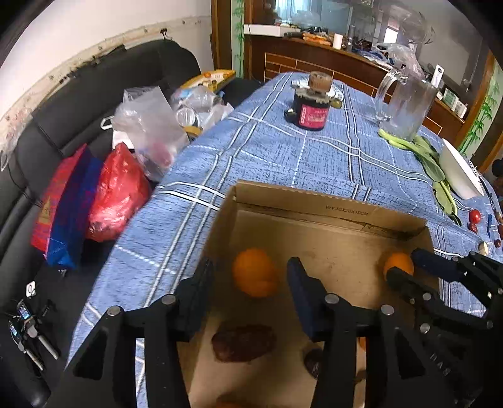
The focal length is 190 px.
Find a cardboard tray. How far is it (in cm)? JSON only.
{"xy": [343, 240], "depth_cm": 16.8}
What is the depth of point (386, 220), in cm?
15.0
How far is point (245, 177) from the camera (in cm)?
20.0
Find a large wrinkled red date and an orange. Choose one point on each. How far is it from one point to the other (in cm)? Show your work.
Large wrinkled red date: at (243, 343), depth ≈ 10.3 cm
Orange: at (255, 275), depth ≈ 12.1 cm
Gap in the image plane ≈ 4.4 cm
Depth gap = 12.1 - 10.3 = 1.8 cm
Total distance = √(gap in the image plane² + depth gap²) = √(4.4² + 1.8²) = 4.8 cm
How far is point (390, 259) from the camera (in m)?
0.137
